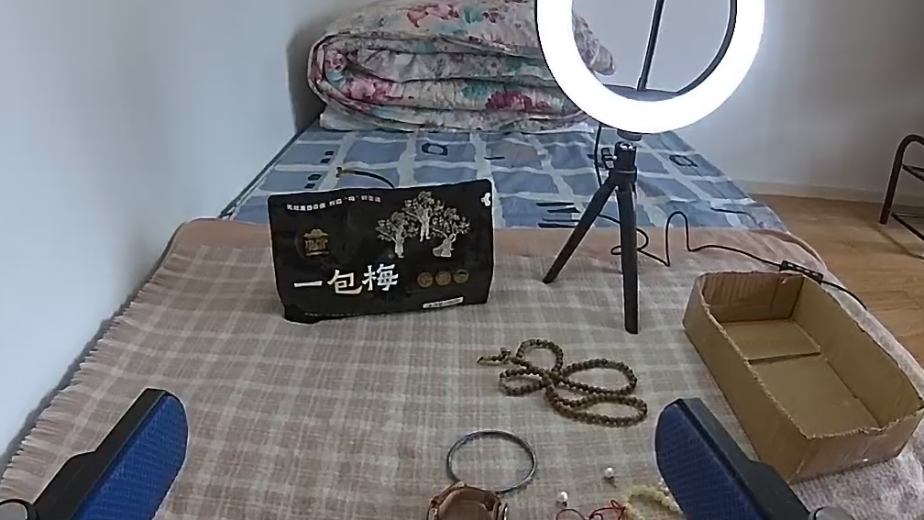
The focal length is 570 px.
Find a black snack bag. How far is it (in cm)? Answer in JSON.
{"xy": [356, 251], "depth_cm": 59.3}
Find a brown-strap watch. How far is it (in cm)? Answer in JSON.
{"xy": [488, 500], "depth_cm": 37.7}
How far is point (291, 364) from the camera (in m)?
0.54
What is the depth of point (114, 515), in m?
0.08
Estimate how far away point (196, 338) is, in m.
0.57
